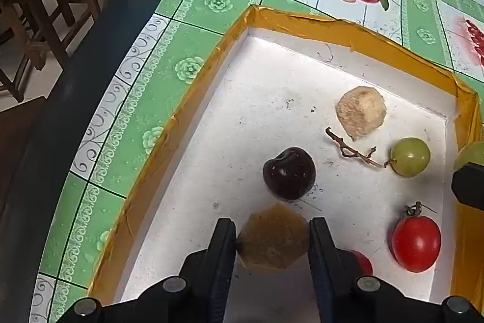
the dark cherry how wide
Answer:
I'd estimate 3.0cm.
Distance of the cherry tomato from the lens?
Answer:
15.2cm, roughly.
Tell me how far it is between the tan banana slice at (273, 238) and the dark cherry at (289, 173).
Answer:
My estimate is 5.5cm.
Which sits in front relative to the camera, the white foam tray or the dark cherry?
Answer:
The dark cherry, by the look of it.
